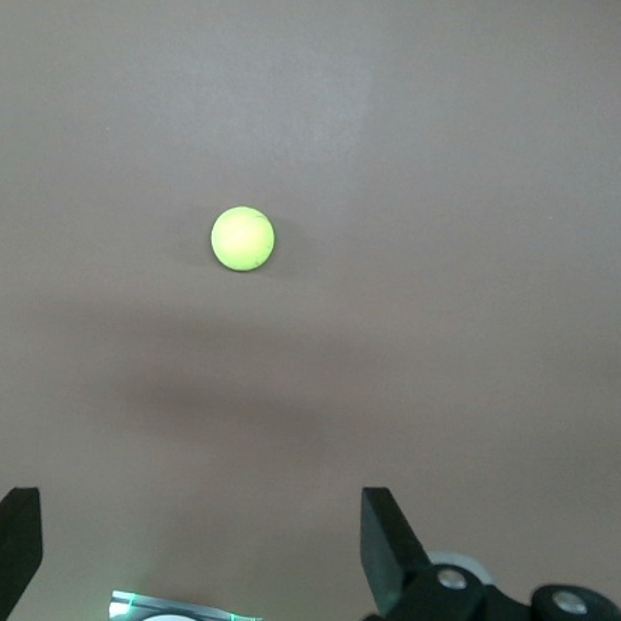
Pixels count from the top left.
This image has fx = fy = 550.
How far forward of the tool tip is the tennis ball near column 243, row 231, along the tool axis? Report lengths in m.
about 0.39m
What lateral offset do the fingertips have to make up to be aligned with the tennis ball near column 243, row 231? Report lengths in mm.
right: 16mm
